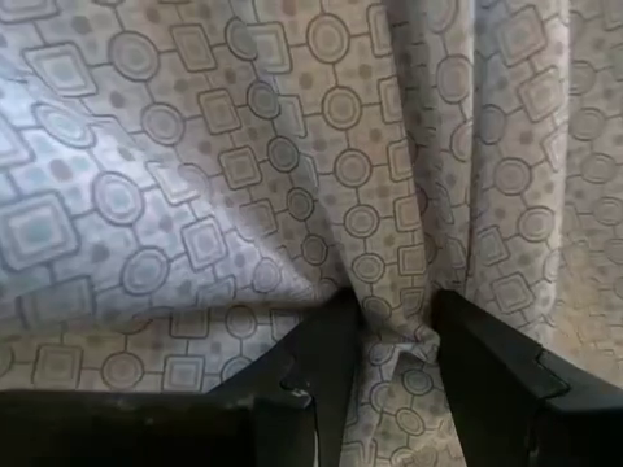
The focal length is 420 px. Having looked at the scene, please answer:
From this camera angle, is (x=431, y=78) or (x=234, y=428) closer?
(x=234, y=428)

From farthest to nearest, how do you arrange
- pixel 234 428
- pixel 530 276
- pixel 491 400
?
pixel 530 276 > pixel 491 400 > pixel 234 428

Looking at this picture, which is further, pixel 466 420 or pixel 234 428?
pixel 466 420

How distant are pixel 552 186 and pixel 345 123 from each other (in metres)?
0.05

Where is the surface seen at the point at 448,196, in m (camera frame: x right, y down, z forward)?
(0.032, -0.009, 0.096)

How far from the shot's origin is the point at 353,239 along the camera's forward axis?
3.66 inches

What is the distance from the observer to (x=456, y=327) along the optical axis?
8.5cm

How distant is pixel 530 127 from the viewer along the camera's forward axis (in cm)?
9.1

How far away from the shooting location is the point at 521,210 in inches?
3.79

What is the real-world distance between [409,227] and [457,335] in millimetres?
26

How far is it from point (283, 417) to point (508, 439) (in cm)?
4.1

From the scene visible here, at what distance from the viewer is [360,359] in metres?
0.10

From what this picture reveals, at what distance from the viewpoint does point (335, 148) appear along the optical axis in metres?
0.09

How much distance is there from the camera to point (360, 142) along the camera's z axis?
8.8 cm

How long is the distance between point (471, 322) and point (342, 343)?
2.7 cm

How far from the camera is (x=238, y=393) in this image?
0.191 ft

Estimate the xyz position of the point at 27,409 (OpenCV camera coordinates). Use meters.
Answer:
(-0.024, 0.015, 0.038)

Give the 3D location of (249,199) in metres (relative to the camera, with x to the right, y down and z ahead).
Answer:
(-0.013, -0.007, 0.091)

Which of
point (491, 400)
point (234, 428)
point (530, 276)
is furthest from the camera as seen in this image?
point (530, 276)

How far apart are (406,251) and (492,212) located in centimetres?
2.3

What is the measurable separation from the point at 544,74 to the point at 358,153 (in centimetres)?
4.4

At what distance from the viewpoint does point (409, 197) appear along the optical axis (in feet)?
0.31

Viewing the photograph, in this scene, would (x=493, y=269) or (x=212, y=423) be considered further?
(x=493, y=269)
